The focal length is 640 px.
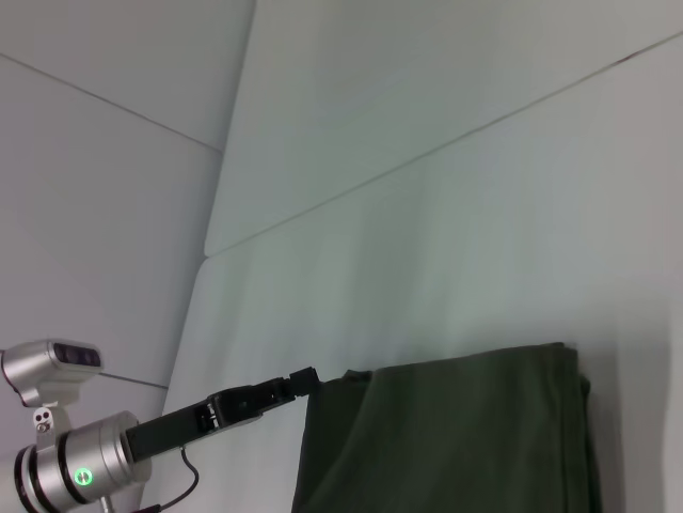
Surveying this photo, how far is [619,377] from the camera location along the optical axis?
35.6 centimetres

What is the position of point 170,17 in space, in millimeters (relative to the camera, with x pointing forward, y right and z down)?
(1092, -298, -402)

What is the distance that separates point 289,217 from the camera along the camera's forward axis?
782 millimetres

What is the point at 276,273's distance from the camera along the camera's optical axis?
0.766 m

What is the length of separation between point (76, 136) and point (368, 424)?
0.728 m

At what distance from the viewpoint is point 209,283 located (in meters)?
0.960

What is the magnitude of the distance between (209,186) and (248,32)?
0.308m

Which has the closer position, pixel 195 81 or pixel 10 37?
pixel 10 37

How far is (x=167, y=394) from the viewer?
0.983 m

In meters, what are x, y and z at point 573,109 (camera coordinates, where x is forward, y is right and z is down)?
(0.447, 0.154, -0.102)

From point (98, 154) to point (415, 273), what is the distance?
64.8cm

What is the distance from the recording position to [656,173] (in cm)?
37.7

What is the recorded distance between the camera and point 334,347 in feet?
1.984

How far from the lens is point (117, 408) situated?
37.27 inches

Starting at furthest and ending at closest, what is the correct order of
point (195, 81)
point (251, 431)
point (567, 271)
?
point (195, 81), point (251, 431), point (567, 271)

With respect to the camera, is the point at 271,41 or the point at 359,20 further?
the point at 271,41

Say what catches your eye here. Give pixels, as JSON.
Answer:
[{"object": "shirt", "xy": [459, 438]}]

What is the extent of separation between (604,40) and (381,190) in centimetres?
24.1
